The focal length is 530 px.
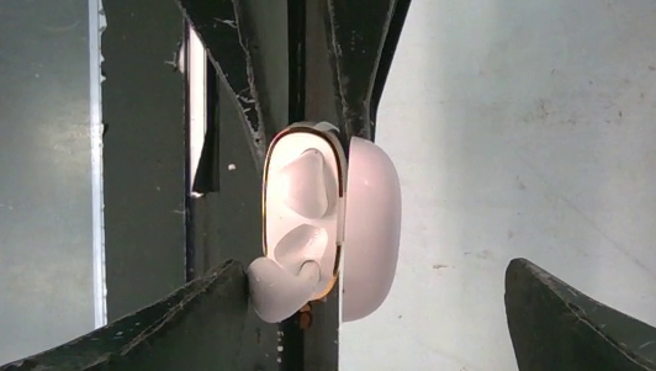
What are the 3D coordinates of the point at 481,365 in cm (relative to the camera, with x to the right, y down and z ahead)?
(8.3, 9.8, 27.7)

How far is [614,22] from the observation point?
253mm

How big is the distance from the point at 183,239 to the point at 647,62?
27.2 centimetres

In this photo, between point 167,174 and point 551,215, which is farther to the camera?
point 167,174

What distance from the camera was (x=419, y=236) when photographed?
28.7 cm

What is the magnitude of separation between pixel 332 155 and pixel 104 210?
0.242 metres

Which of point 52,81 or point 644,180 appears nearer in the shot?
point 644,180

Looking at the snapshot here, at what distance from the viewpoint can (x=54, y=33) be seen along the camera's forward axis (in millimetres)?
353

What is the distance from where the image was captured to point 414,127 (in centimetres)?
28.6

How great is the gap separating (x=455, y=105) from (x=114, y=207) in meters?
0.217

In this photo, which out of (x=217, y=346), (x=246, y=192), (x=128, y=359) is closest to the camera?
(x=128, y=359)

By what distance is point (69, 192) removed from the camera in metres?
0.353

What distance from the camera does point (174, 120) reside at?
327 mm

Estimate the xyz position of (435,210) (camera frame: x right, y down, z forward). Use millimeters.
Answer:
(59, 13, 284)

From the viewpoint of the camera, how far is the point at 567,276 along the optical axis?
0.262 meters

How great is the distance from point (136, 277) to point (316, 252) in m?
0.220

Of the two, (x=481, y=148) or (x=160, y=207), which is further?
(x=160, y=207)

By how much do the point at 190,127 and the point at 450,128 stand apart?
153 millimetres

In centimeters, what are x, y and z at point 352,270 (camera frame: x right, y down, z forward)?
(0.7, 2.2, 13.9)

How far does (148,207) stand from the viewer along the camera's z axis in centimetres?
33.4

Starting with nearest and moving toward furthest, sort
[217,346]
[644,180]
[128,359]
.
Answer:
1. [128,359]
2. [217,346]
3. [644,180]

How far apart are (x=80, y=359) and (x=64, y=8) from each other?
1.063 feet

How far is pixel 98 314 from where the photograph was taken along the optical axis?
1.147ft
